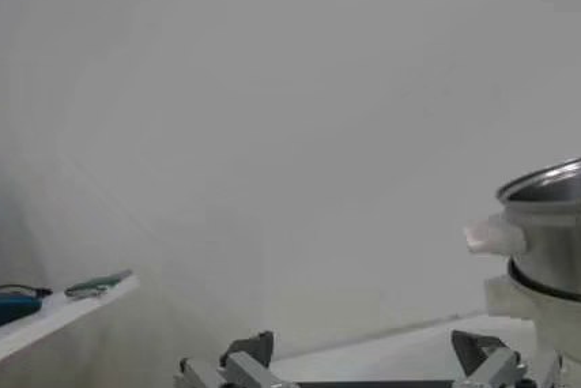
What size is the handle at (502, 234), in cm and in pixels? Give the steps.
Physical size ≈ 5.1 cm
Endpoints: (466, 234), (524, 234)
Size in pixels = 524 - 466 = 58 px
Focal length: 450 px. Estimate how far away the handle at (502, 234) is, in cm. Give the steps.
Distance from the camera = focal length * physical size / size in pixels = 450 * 5.1 / 58 = 39.6 cm
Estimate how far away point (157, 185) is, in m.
0.740
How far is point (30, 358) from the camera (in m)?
0.829
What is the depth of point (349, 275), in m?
0.731
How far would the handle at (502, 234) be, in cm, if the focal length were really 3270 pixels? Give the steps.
Distance from the camera = focal length * physical size / size in pixels = 3270 * 5.1 / 58 = 287.5 cm
